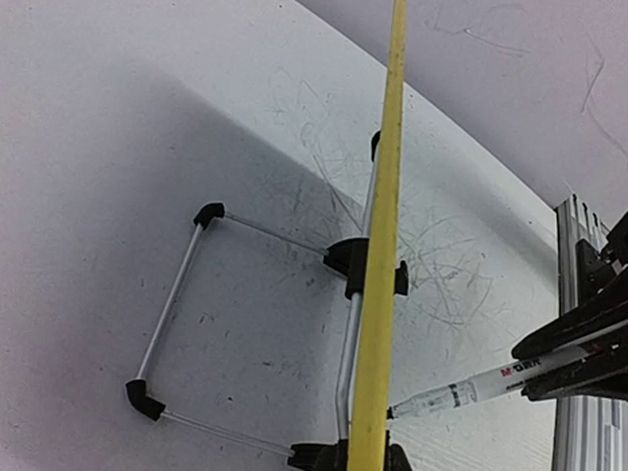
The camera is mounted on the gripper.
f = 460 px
1. If the marker near <483, 386> slides left in the image, does the sideways gap between it and the yellow strip near <367, 451> get smaller?
1. yes
2. no
1. yes
2. Were the marker near <483, 386> and the yellow strip near <367, 451> swapped, would the camera then see the marker near <483, 386> to the right or left of the yellow strip near <367, 451>?
1. left
2. right
1. left
3. Making a collage where they overlap and the real depth order is kept, which of the yellow strip near <367, 451> or the marker near <483, 386> goes behind?
1. the yellow strip
2. the marker
2. the marker
4. Would the marker near <483, 386> lead if the yellow strip near <367, 451> and the marker near <483, 386> got reeled in toward the camera together?
1. no
2. yes
1. no
